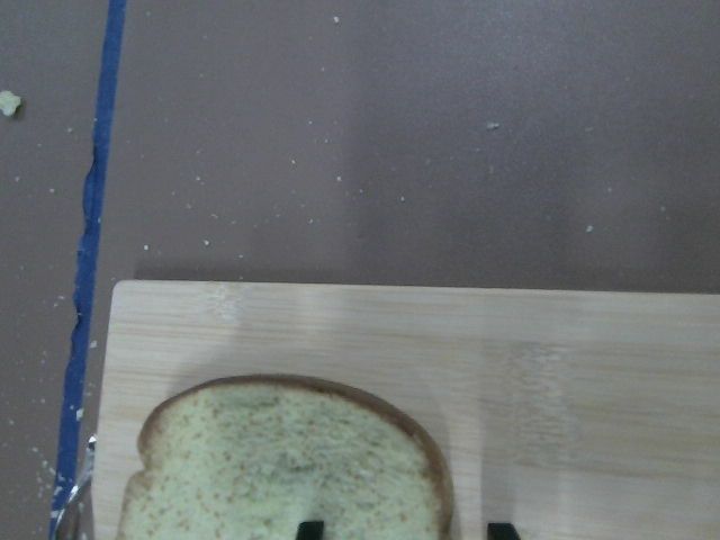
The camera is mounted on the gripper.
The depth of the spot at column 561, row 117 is 7 in.
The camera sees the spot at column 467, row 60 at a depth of 8 in.
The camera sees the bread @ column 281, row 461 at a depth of 6 in.
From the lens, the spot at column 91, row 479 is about 8 in away.
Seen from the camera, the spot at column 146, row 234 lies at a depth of 9 in.
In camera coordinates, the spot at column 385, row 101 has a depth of 8 in.
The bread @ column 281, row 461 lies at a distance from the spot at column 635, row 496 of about 4 in.
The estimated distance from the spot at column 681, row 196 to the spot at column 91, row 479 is 10 in.
